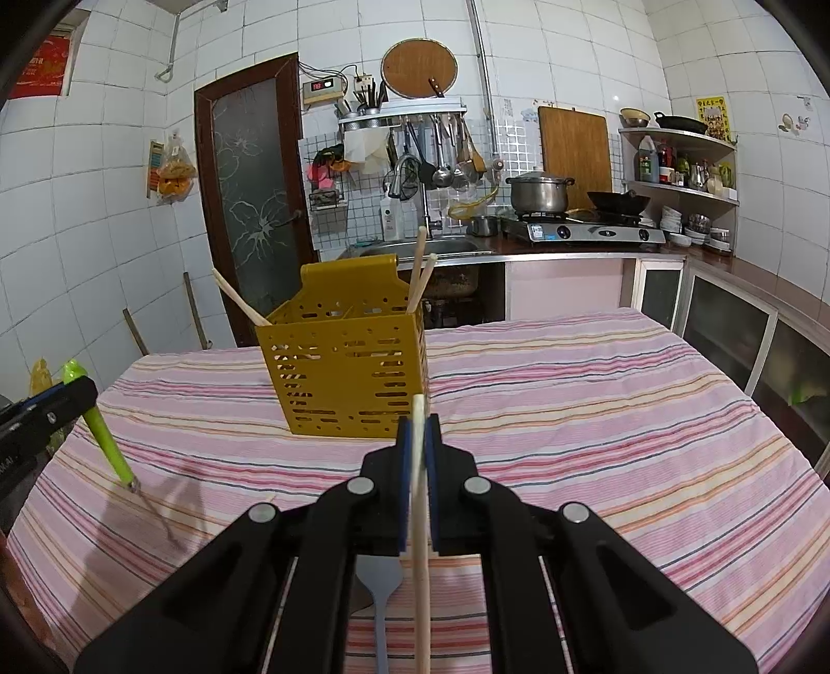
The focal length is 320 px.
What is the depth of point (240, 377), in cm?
43.3
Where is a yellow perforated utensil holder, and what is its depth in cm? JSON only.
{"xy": [344, 352], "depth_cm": 27.3}
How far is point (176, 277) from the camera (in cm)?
144.3
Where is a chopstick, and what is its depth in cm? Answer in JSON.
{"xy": [416, 293], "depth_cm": 24.3}
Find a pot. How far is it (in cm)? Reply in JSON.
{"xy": [537, 190], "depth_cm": 108.0}
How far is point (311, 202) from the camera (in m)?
1.26
